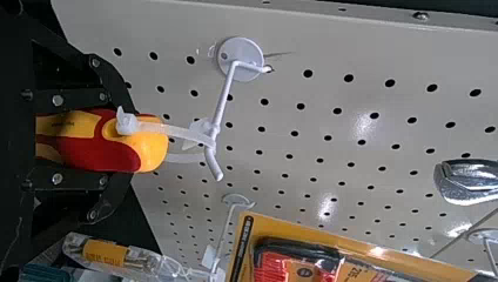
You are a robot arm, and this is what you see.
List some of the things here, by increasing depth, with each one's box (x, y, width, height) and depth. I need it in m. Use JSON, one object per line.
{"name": "shiny silver metal tool", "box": [433, 159, 65, 47], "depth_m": 0.118}
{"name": "white pegboard hook", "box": [204, 38, 70, 143], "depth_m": 0.180}
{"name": "clear plastic tool package", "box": [62, 233, 147, 49], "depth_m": 0.229}
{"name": "white pegboard hook", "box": [210, 194, 46, 88], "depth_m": 0.303}

